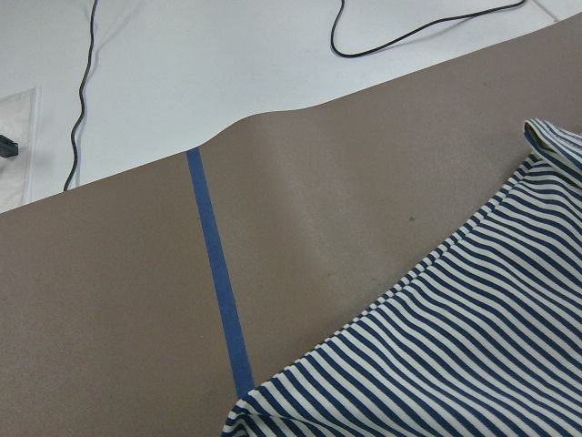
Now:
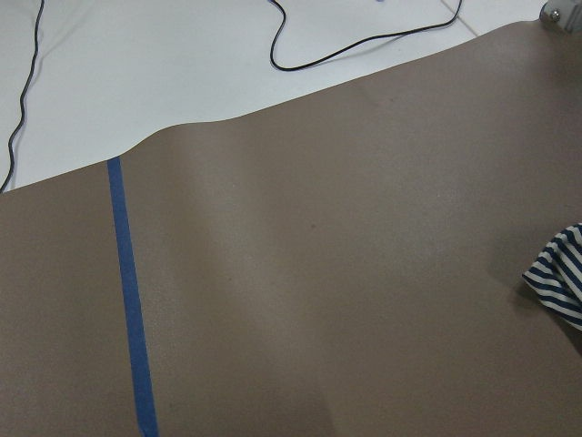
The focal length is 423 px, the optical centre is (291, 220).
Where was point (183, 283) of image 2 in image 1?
[278, 278]
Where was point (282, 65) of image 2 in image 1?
[343, 51]
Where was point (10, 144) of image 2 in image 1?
[72, 137]
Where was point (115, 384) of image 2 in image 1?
[216, 383]
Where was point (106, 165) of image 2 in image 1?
[186, 156]
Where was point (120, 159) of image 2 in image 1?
[199, 150]
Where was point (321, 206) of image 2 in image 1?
[419, 197]
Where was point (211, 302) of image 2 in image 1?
[310, 298]
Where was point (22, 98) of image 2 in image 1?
[81, 91]
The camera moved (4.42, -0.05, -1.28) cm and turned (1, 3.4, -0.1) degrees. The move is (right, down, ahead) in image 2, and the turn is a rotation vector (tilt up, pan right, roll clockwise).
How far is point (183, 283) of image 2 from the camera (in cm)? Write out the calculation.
Same point in image 1: (278, 278)
Lens distortion: small
Without the rotation = (278, 278) rotated by (-1, -3.4, 0.1) degrees = (253, 286)
Shift in x = 253 - 183 = 70 px
Pixels from centre = 253 - 291 = -38 px
Depth = (focal length * move right - pixels from centre * move ahead) / shift = (423 * 4.42 - (-38) * (-1.28)) / 70 = (1869.66 - 48.64) / 70 = 1821.02 / 70 = 26.0 cm
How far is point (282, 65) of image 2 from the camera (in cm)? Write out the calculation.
Same point in image 1: (343, 51)
Lens distortion: small
Without the rotation = (343, 51) rotated by (-1, -3.4, 0.1) degrees = (318, 60)
Shift in x = 318 - 282 = 36 px
Pixels from centre = 318 - 291 = 27 px
Depth = (focal length * move right - pixels from centre * move ahead) / shift = (423 * 4.42 - 27 * (-1.28)) / 36 = (1869.66 - (-34.56)) / 36 = 1904.22 / 36 = 52.9 cm
